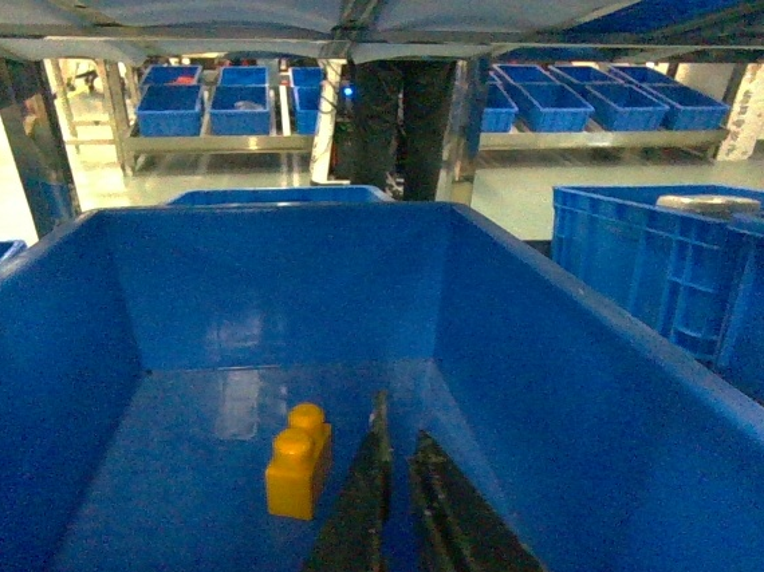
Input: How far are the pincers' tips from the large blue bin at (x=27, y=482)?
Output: Approx. 12 inches.
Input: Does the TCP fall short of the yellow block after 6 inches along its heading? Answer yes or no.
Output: Yes.
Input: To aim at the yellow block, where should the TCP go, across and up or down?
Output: Left by 2 inches, down by 7 inches.
